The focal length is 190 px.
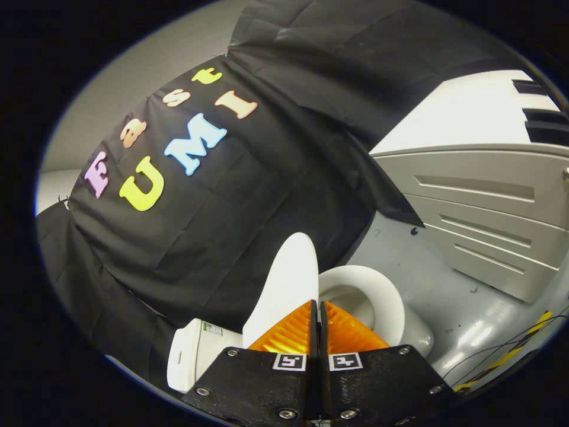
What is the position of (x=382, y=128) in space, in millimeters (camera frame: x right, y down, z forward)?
(461, -494, 792)

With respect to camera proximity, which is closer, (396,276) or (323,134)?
(396,276)

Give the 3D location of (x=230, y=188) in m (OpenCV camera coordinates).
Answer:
(-0.301, -0.153, 1.032)

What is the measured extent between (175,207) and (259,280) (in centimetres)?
66.2

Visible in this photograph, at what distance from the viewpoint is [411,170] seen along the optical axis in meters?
0.277

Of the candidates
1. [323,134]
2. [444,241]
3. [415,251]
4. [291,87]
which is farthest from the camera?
[323,134]

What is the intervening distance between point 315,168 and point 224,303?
1.080m

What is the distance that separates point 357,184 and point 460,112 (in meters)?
1.043

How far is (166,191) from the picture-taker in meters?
0.940

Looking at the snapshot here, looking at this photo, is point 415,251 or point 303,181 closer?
point 415,251

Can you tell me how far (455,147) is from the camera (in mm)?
155

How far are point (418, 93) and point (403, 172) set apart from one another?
609 mm

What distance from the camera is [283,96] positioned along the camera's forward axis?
3.263 ft

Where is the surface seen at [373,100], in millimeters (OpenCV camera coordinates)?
(374, -616, 691)

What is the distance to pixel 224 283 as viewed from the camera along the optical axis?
0.997 m

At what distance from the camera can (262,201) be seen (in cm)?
107.3

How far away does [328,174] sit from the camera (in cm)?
118.5

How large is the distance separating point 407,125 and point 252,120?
3.259ft

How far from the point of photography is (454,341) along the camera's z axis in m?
0.287

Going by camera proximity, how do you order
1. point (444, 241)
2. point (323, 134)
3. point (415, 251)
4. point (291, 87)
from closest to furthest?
point (444, 241) < point (415, 251) < point (291, 87) < point (323, 134)

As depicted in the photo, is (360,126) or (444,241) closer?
(444,241)

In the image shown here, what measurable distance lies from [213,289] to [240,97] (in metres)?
1.337

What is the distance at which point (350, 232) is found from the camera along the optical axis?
47.94 inches
